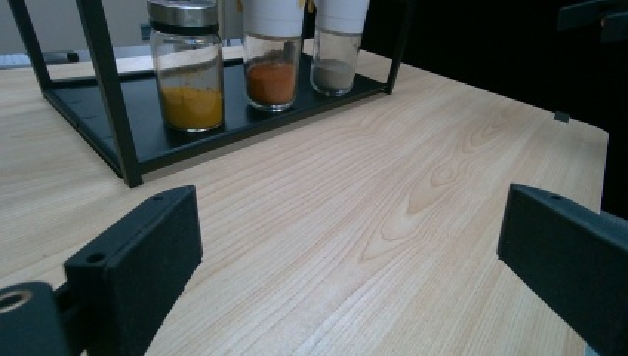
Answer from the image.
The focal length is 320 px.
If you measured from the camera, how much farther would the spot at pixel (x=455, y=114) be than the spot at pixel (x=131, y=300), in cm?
Approximately 43.7 cm

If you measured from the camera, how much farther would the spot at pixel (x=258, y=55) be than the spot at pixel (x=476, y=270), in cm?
Approximately 12.0 cm

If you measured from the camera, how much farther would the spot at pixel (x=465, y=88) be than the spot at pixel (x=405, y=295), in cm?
Approximately 43.3 cm

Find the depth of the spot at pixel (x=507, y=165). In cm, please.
Approximately 38.2 cm

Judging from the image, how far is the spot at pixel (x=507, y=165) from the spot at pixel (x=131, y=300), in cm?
Approximately 41.7 cm

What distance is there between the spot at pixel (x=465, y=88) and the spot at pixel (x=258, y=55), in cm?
Approximately 46.2 cm

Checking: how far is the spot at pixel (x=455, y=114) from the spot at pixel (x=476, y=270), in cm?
Approximately 33.1 cm

